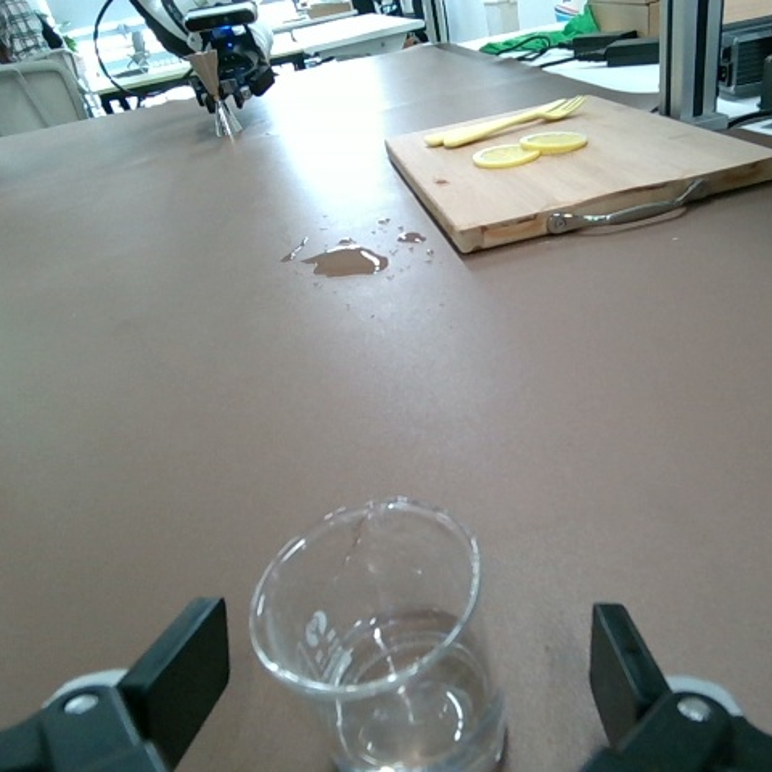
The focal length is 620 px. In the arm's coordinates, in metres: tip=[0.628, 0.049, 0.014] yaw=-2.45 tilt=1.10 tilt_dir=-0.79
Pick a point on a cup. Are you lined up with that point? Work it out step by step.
Cup: pixel (364, 623)
Spot straight below the gripper: (430, 660)
Offset right in the image ≈ -0.020 m
Offset up in the image ≈ 0.014 m
Image right, in the arm's axes = (cos(yaw), sin(yaw)) = (cos(-2.45), sin(-2.45)) = (-0.770, -0.638)
Image up, in the arm's axes = (-sin(yaw), cos(yaw)) = (0.638, -0.770)
Move = offset right × image right + offset up × image up = -0.020 × (-0.770, -0.638) + 0.014 × (0.638, -0.770) = (0.024, 0.002) m
Target = tip + move = (0.628, 0.049) + (0.024, 0.002) = (0.652, 0.051) m
Length of the move = √(0.024² + 0.002²) = 0.024 m
Lined up (within 0.02 m)? 0.024 ≥ 0.02, so no
